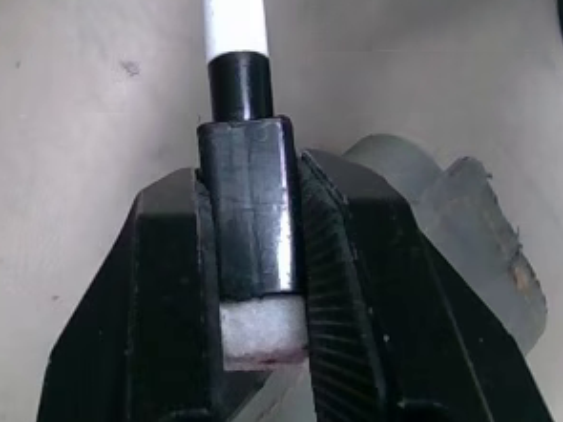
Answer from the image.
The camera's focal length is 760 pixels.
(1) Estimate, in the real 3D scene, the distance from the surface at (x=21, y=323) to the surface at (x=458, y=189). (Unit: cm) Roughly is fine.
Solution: About 9 cm, straight-line.
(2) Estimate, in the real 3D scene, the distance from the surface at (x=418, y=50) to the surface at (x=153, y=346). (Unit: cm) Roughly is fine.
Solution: About 15 cm, straight-line.
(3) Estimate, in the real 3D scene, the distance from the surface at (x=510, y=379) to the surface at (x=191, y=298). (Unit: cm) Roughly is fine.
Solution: About 3 cm, straight-line.
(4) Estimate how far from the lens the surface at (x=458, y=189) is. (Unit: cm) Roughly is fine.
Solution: Its depth is about 16 cm.
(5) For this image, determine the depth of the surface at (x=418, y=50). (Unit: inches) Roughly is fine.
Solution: Close to 8 in.
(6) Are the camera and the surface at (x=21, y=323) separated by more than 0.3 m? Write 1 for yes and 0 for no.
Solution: 0
